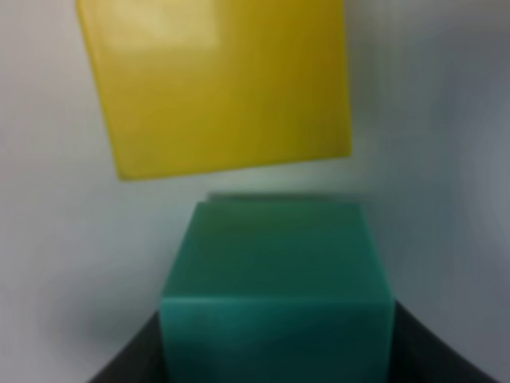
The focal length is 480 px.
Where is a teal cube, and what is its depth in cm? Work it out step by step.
Pixel: (275, 279)
Endpoints: (163, 289), (389, 289)
Size in the image = 389 - 163 = 226 px
Physical size ≈ 4.1 cm
Depth = focal length * physical size / size in the image = 480 * 4.1 / 226 = 8.7 cm
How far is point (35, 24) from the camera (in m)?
0.109
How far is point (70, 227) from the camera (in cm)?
12.7
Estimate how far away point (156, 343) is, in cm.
9.3
